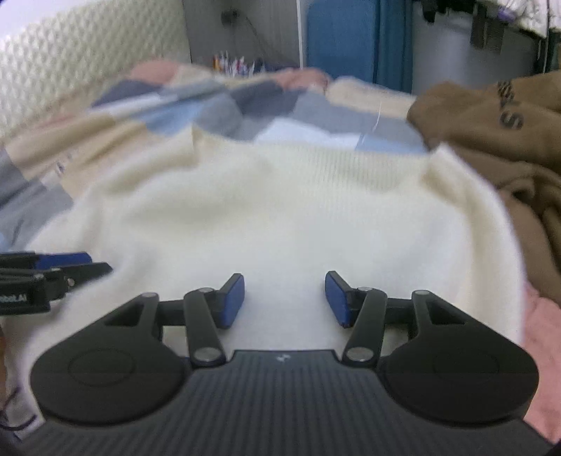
Between the spot at pixel (390, 139) and the spot at pixel (242, 116), how much farther out is the latter in millimeters? Number only. Answer: 122
Pick the farther one: the spot at pixel (145, 30) or the spot at pixel (432, 176). Answer: spot at pixel (145, 30)
What's the depth to the spot at pixel (113, 178) in millimeters? Number only. Answer: 245
Give me the direct distance from the spot at pixel (390, 139) to the spot at pixel (242, 116). I need it in millimeters. Number only. Answer: 321
